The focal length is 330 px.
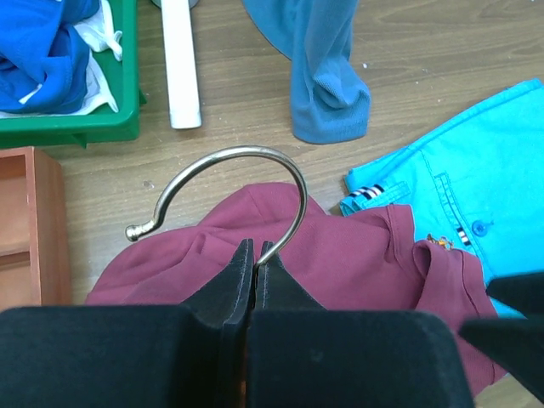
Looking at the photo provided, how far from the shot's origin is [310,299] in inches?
3.29

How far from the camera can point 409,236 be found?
275mm

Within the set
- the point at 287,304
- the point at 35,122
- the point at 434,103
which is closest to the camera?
the point at 287,304

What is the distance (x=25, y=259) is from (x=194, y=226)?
0.502 feet

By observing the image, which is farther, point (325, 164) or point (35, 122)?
point (325, 164)

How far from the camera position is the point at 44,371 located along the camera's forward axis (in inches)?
1.19

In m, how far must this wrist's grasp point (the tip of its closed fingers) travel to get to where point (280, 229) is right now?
0.150

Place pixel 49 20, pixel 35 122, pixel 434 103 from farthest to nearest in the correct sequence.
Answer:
pixel 434 103 > pixel 49 20 > pixel 35 122

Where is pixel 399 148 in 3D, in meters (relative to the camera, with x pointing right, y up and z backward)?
(0.140, 0.067, -0.370)

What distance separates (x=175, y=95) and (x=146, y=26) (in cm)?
11.2

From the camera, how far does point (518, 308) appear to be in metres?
0.207

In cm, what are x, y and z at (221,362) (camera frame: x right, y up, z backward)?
(-0.8, -2.5, -5.3)

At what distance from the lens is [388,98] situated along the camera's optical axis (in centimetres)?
38.3

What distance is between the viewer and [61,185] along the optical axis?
0.321 metres

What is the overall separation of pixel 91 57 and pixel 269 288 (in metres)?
0.370

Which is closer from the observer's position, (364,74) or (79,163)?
(79,163)

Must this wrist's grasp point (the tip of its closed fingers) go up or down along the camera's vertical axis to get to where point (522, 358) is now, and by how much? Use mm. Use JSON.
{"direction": "down", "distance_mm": 56}

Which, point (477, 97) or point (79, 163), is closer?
point (79, 163)

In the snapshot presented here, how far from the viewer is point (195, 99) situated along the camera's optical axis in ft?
1.102

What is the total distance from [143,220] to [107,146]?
0.088 m

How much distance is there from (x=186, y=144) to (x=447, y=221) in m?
0.276

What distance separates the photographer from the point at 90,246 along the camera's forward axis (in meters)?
0.315

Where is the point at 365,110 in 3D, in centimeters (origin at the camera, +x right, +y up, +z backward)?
(9.7, 10.3, -35.3)

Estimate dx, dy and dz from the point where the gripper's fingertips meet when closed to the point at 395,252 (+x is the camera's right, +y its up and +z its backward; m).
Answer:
(0.107, -0.018, -0.126)

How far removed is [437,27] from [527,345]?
0.398 meters

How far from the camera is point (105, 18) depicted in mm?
360

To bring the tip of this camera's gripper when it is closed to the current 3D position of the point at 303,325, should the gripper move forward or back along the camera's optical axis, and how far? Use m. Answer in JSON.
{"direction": "back", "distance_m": 0.116}
